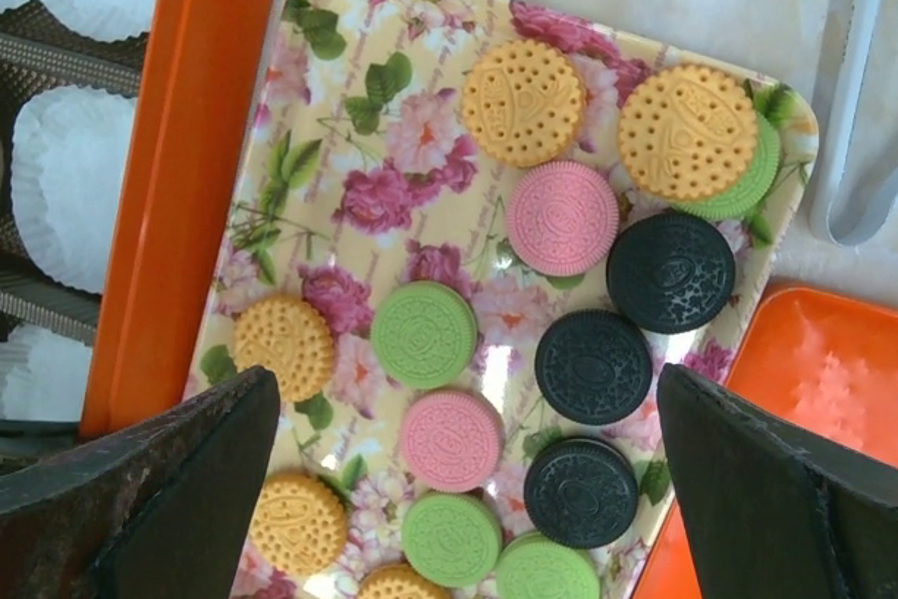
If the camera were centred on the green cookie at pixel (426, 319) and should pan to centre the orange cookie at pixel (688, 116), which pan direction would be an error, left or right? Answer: left
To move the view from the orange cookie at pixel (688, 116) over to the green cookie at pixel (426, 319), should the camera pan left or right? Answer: left
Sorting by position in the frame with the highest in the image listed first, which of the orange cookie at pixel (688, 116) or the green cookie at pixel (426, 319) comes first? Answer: the orange cookie
